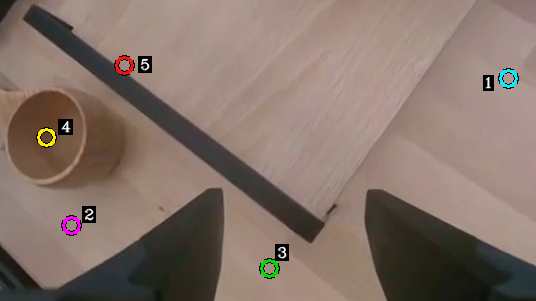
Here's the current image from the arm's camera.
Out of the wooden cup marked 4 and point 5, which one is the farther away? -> wooden cup marked 4
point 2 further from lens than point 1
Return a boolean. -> True
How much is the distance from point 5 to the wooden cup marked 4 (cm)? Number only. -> 20.0
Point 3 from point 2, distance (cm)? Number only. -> 21.3
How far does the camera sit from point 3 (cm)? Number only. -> 35.1
